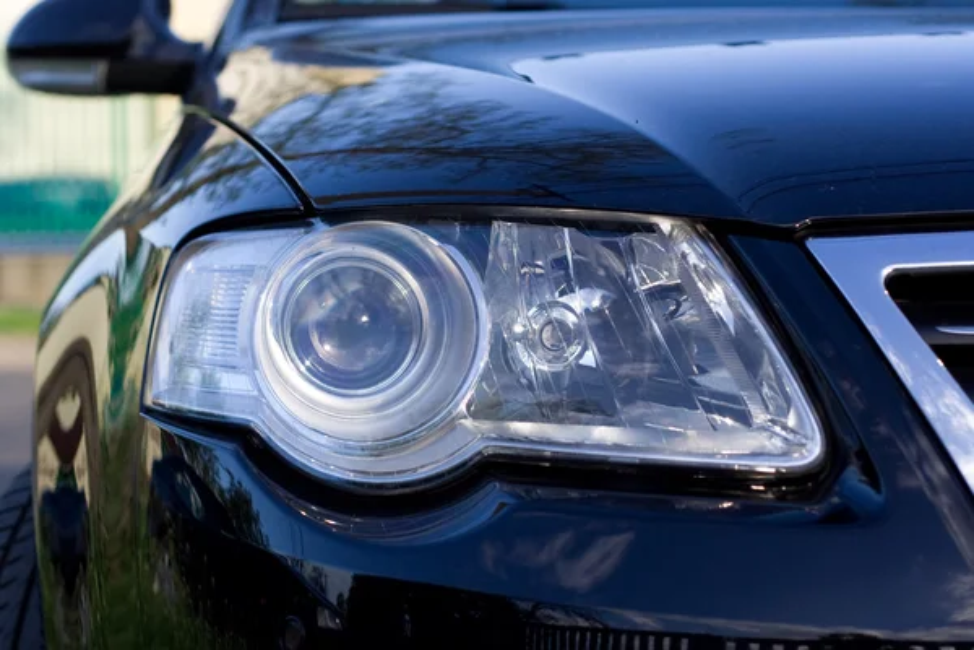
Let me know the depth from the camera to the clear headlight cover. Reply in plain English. Along the camera's viewing axis, the clear headlight cover is 1.74 meters out.
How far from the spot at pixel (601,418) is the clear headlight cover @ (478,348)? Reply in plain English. The 3D distance between the clear headlight cover @ (478,348) and the spot at pixel (601,418) comes to 0.11 meters.
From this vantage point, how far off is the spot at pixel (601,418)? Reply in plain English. From where the picture was taken, the spot at pixel (601,418) is about 1.72 meters away.
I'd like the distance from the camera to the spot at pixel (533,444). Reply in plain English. The camera is separated from the spot at pixel (533,444) by 1.71 meters.
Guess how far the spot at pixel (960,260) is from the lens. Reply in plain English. The depth of the spot at pixel (960,260) is 1.71 meters.
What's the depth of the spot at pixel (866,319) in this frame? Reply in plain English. The range from the camera to the spot at pixel (866,319) is 1.70 meters.
